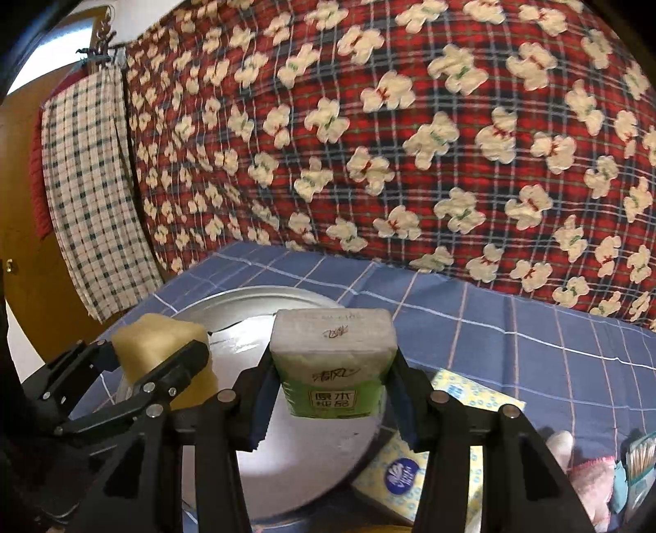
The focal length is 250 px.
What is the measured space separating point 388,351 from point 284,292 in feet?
0.75

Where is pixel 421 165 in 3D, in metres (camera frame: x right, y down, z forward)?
(0.126, -0.163, 0.306)

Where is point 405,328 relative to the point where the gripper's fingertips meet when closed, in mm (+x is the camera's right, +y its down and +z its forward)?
(96, 24, 188)

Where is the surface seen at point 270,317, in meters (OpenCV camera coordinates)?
(-0.080, 0.046, 0.326)

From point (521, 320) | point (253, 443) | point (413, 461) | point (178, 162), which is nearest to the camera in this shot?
point (253, 443)

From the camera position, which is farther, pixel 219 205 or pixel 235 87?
pixel 219 205

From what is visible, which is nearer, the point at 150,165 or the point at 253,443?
the point at 253,443

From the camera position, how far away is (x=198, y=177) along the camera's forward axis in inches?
22.88

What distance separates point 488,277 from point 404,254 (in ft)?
0.50

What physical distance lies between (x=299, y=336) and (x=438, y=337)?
0.26m

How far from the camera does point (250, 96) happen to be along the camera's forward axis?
0.35 metres

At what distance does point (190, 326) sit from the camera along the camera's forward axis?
0.14 m

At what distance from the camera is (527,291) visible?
13.25 inches

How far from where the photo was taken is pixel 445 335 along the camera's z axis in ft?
0.98

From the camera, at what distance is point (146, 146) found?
0.59 metres

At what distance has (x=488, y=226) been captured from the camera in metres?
0.31

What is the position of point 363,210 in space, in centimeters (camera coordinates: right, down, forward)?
(5.3, -11.5, 39.3)

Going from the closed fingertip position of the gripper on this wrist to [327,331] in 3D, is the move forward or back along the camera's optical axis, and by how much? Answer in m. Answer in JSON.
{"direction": "back", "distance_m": 0.033}

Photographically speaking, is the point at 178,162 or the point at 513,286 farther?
the point at 178,162

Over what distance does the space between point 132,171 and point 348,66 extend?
2.818 feet

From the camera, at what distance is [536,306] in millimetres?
310

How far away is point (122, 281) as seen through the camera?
0.74 metres

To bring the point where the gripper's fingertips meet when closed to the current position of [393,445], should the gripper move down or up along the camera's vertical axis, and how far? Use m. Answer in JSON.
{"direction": "down", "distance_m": 0.079}

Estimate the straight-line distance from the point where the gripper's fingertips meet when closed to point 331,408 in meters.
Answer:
0.03

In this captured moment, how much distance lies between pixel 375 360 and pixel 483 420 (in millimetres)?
47

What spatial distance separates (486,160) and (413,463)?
0.35 metres

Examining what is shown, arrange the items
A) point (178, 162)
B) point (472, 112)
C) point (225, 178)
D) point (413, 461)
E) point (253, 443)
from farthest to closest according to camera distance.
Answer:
point (178, 162)
point (225, 178)
point (472, 112)
point (413, 461)
point (253, 443)
